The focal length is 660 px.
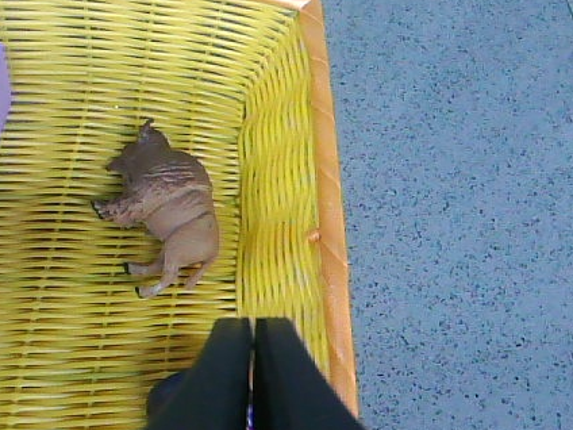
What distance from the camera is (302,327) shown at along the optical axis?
316mm

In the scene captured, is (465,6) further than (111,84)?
Yes

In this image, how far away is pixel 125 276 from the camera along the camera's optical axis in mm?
349

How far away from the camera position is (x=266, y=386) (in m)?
0.089

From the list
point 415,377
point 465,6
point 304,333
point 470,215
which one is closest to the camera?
point 304,333

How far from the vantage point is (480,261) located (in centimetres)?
40.5

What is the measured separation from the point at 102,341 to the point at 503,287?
231mm

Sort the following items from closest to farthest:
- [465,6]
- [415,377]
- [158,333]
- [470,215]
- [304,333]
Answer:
1. [304,333]
2. [158,333]
3. [415,377]
4. [470,215]
5. [465,6]

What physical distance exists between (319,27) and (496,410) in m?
0.231

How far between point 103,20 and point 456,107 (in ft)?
0.764

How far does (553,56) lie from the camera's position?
0.487 m

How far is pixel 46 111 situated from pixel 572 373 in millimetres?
334

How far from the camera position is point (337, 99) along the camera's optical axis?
433 millimetres

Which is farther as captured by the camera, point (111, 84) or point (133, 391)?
point (111, 84)

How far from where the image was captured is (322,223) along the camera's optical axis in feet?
1.064

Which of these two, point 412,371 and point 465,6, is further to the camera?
point 465,6

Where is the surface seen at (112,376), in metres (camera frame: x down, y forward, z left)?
(0.080, 0.328, 0.086)

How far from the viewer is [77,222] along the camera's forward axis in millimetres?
355

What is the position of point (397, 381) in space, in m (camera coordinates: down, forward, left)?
(0.090, 0.364, -0.060)

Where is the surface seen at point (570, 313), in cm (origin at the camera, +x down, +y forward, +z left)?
(5.7, 40.4, -16.6)

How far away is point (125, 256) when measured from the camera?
353 mm

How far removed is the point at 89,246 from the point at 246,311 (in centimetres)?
9.1

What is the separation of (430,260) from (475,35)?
180 millimetres
